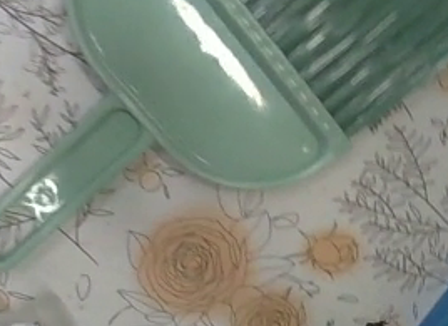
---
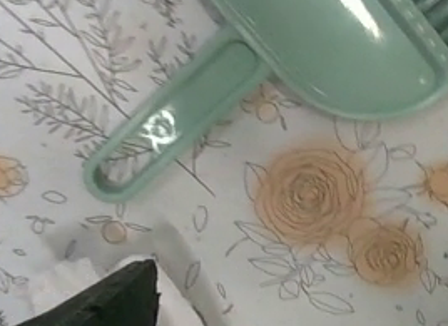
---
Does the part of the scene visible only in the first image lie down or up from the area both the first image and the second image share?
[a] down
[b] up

[b]

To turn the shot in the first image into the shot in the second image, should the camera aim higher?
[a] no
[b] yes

[a]

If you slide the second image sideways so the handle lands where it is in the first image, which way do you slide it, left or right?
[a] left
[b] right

[a]

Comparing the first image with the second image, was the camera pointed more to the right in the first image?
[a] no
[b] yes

[b]

